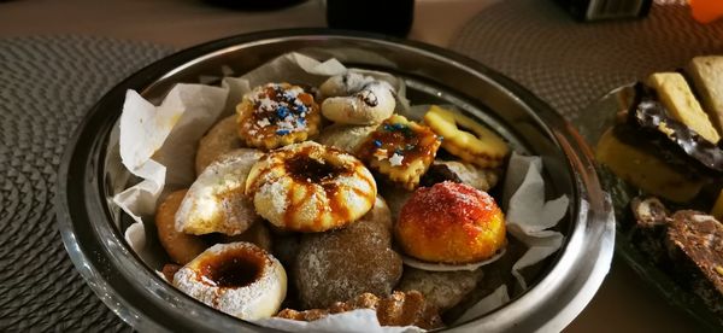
**how wide is the cookie with sprinkles at column 400, row 150, more than 2 inches? Write 1 for yes and 0 for no.**
0

**How long is the glazed pastry with sugar at column 310, row 187 in reality, in inches? Number only.**
2.1

**Tell me how wide the pastry with red glaze at column 451, row 225 is. Measure in inches. Number only.**
1.7

**Roughly how long would you say the round brown cookie at column 348, row 261 is, in inches? Number only.**
1.7

